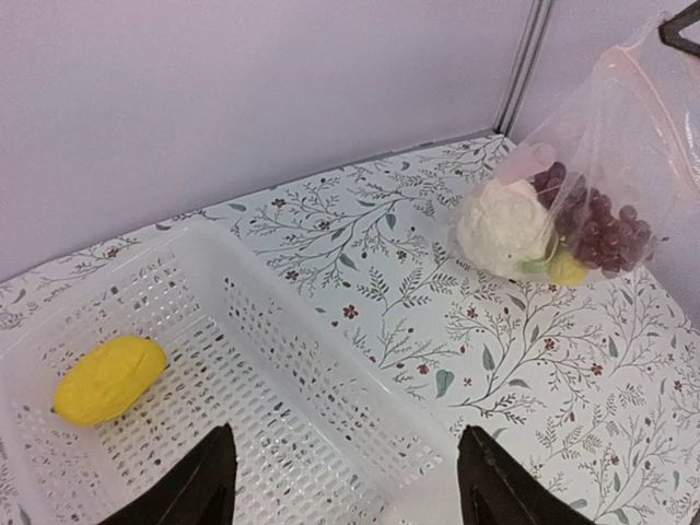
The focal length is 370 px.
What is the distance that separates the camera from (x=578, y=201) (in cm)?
30.8

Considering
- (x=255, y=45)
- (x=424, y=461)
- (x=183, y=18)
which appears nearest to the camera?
(x=424, y=461)

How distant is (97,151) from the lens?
361 millimetres

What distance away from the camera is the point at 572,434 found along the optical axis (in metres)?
0.32

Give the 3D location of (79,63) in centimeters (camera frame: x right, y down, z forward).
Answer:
(-27.6, -20.0, 28.1)

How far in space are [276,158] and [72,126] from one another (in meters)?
0.28

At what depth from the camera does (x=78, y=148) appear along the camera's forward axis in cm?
34.3

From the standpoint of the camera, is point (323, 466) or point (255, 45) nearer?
point (323, 466)

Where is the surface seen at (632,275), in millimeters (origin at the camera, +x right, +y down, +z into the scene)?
(464, 28, 482)

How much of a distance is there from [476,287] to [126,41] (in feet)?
1.61

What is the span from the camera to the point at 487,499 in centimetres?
7.2

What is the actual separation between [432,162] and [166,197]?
0.42 metres

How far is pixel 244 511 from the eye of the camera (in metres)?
0.26

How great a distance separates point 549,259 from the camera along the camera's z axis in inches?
13.88

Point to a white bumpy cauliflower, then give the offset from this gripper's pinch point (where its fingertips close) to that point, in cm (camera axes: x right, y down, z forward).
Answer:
(501, 223), offset (15.7, -8.6, 26.2)

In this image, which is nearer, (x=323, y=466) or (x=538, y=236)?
(x=323, y=466)

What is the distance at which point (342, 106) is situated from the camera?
51.5 cm

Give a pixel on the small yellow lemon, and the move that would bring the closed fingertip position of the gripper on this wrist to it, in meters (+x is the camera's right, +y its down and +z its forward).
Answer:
(109, 377), offset (-0.201, 0.050, 0.168)

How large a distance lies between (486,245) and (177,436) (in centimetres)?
36.0
